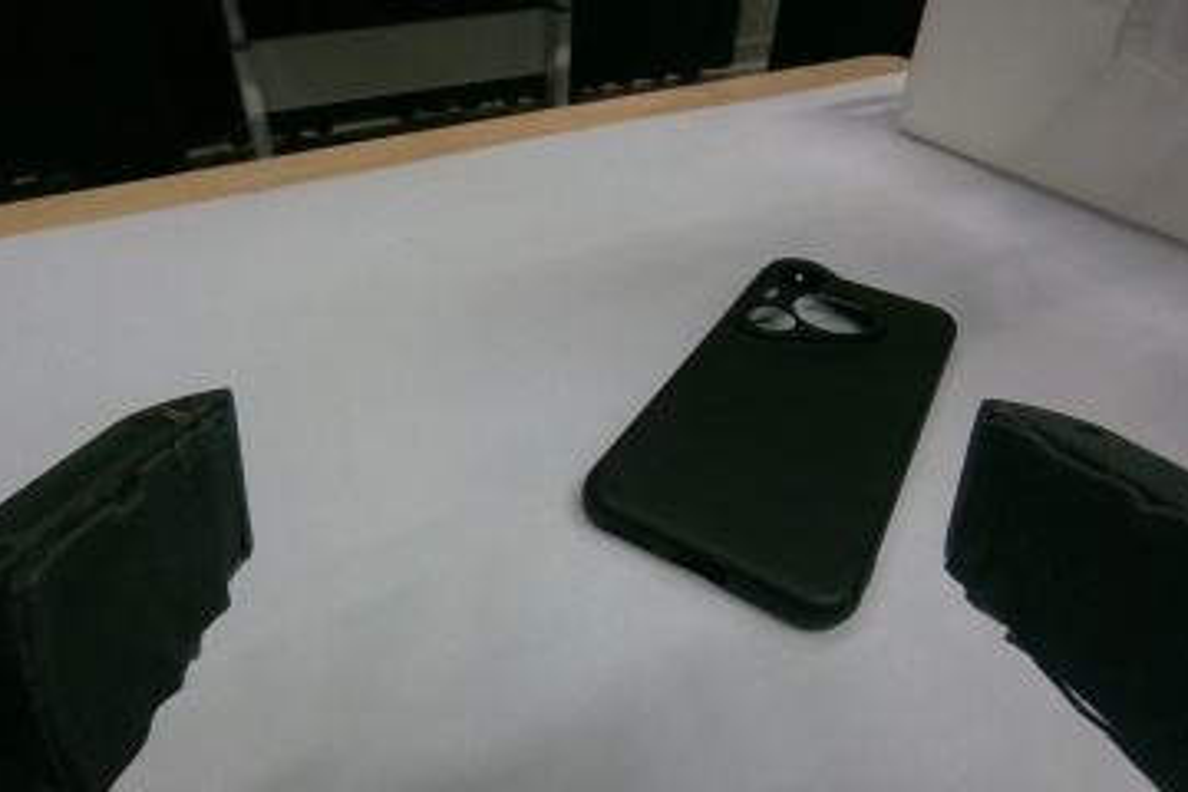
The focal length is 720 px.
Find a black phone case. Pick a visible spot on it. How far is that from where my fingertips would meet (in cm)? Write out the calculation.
Where the fingertips would meet: at (596, 438), depth: about 11.2 cm
Black phone case: at (777, 433), depth: about 21.8 cm
Forward = object depth - fingertip depth = 21.8 - 11.2 = 10.6 cm
Right of the fingertips: about 6.5 cm
Down from the fingertips: about 0.5 cm
Straight-line distance = sqrt(forward^2 + right^2 + down^2) = sqrt(10.6^2 + 6.5^2 + 0.5^2) = 12.4 cm
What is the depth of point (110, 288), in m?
0.295
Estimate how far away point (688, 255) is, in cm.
32.2
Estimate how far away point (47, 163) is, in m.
1.678
